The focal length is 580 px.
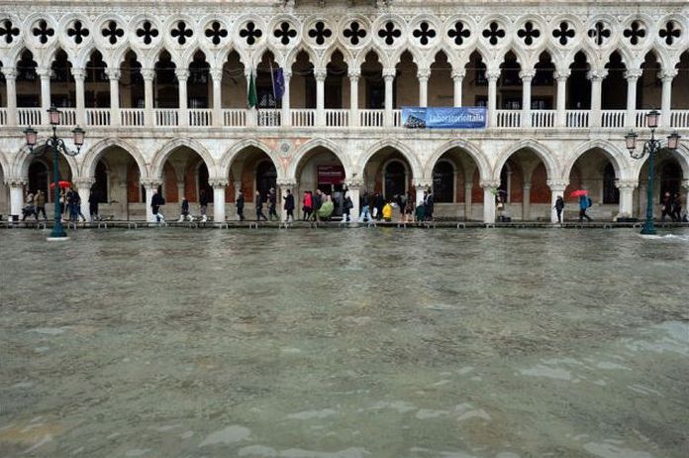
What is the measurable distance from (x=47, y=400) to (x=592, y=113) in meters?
23.7

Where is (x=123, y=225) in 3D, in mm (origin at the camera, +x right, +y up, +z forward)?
(-8882, 139, 23406)

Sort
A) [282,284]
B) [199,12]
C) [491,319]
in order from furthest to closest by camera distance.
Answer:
1. [199,12]
2. [282,284]
3. [491,319]

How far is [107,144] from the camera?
24.3 metres

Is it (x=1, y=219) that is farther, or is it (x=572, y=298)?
(x=1, y=219)

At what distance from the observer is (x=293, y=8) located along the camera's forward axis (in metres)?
23.9

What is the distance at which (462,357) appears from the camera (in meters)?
6.53

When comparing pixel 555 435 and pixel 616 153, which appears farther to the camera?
pixel 616 153

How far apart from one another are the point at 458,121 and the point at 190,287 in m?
16.5

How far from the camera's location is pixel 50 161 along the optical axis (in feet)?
88.5

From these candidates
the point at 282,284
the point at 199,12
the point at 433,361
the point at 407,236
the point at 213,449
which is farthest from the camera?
the point at 199,12

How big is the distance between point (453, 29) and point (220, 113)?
33.8ft

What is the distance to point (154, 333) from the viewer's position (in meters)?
7.47

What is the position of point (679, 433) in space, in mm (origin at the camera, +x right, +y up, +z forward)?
(2687, -1639, 4676)

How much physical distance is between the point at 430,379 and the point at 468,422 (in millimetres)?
1013

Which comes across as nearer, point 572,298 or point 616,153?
point 572,298

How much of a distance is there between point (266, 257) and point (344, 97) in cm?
1422

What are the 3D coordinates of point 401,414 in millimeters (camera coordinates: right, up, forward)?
(488, -1590, 4996)

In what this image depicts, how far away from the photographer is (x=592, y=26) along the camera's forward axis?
2375cm

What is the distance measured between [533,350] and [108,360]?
4796 mm

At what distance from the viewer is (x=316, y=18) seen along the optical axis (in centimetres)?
2405

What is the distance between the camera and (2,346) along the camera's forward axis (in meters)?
6.91

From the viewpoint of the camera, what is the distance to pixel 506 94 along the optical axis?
2691 cm
